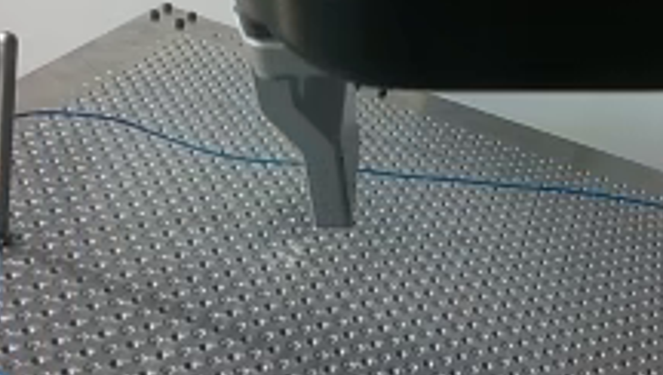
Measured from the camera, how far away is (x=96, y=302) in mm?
650

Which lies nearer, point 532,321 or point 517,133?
point 532,321

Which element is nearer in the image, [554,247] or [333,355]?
[333,355]

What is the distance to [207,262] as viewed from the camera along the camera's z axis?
70.9 cm

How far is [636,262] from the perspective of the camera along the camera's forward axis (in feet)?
2.700

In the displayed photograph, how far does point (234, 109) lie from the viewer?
36.36 inches

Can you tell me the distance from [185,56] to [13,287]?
411 mm

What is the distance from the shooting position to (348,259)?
0.744 m

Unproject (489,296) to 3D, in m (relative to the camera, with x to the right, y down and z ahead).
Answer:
(0.125, 0.087, 0.735)

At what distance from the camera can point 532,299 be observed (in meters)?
0.744

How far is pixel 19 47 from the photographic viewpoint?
1.780 meters

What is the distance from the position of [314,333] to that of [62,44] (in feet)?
4.046

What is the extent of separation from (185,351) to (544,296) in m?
0.295

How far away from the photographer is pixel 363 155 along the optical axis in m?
0.894

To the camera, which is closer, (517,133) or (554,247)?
(554,247)

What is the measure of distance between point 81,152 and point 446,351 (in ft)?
1.151

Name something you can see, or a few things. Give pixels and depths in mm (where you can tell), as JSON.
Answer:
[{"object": "blue cable", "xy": [480, 182]}, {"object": "upright post", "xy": [4, 139], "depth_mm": 643}]

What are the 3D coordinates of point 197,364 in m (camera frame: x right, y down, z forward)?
(-0.084, 0.113, 0.617)
